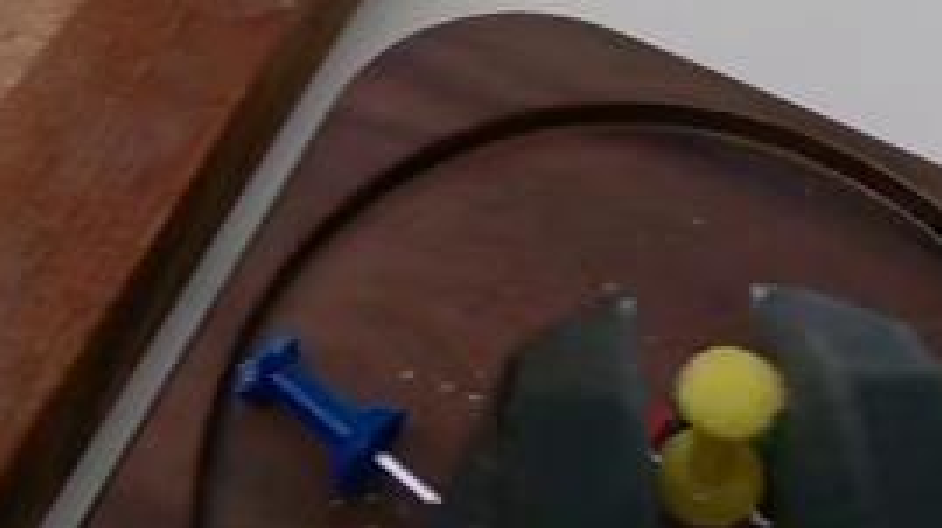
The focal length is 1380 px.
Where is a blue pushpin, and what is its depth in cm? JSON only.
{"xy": [358, 431], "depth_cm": 11.2}
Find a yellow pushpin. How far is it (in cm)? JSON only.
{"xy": [726, 389], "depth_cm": 9.1}
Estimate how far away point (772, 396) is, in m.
0.090
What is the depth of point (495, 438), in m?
0.082
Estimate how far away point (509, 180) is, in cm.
13.1
